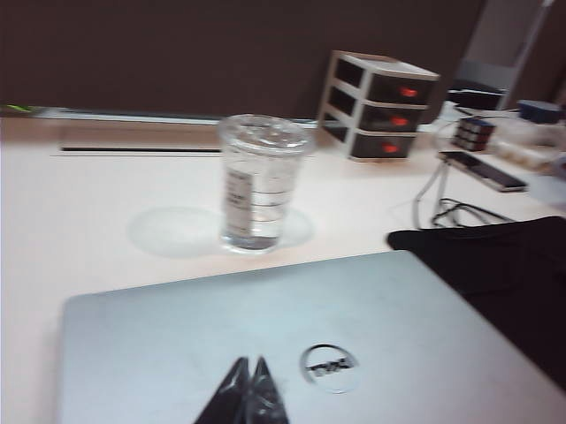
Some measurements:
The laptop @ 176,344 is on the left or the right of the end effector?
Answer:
left
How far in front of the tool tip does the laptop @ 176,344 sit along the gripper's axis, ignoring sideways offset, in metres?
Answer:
0.125 metres
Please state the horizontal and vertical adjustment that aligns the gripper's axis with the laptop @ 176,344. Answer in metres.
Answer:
left: 0.067 metres and down: 0.126 metres
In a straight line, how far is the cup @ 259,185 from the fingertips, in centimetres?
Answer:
27.7 centimetres
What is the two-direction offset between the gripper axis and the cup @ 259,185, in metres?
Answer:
left: 0.021 metres and down: 0.075 metres
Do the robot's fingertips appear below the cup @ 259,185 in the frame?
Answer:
yes
